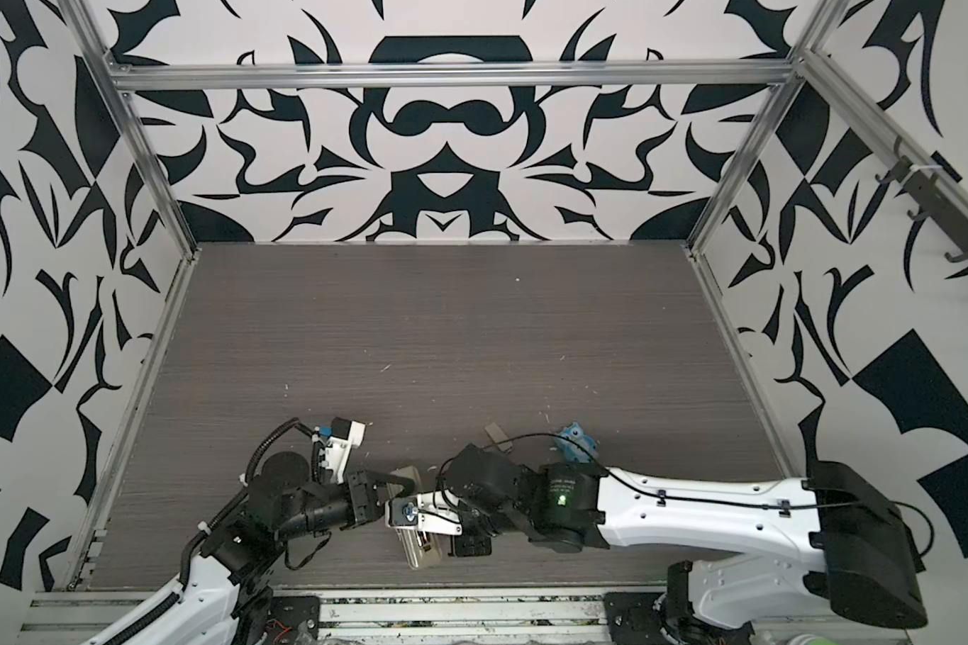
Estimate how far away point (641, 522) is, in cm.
50.1
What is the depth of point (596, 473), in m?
0.549
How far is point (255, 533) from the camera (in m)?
0.658
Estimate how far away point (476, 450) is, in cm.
57.9
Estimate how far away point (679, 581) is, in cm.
66.8
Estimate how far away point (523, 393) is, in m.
0.992
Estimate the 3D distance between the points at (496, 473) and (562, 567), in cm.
35.9
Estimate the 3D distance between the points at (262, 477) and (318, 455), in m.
0.104
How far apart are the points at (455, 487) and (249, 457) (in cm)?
23.9
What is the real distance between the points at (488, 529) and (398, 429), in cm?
34.8
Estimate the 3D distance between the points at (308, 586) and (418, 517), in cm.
29.5
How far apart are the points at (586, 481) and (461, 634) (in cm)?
36.2
